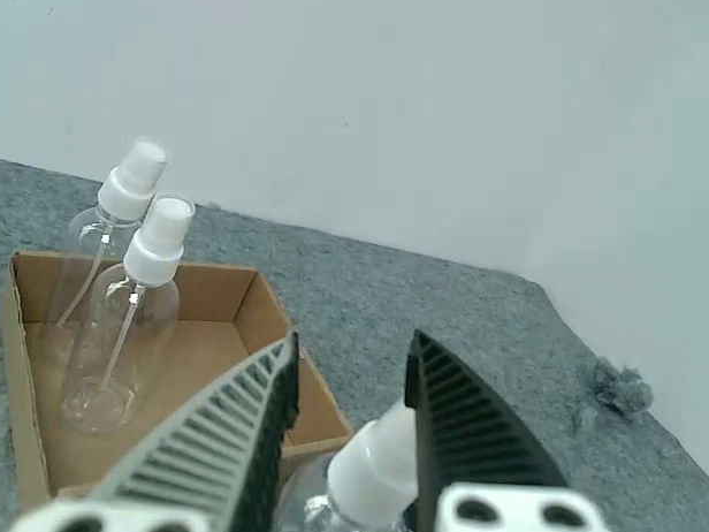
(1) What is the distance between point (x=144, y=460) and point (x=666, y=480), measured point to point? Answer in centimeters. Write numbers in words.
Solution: Sixty-one centimetres
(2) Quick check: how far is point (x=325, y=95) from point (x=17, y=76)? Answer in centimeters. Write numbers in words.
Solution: Twenty-six centimetres
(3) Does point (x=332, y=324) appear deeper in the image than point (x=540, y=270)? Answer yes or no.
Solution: No
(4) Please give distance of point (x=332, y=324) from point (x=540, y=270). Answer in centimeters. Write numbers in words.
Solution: Forty-seven centimetres
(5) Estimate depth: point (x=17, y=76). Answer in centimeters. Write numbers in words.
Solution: Forty centimetres
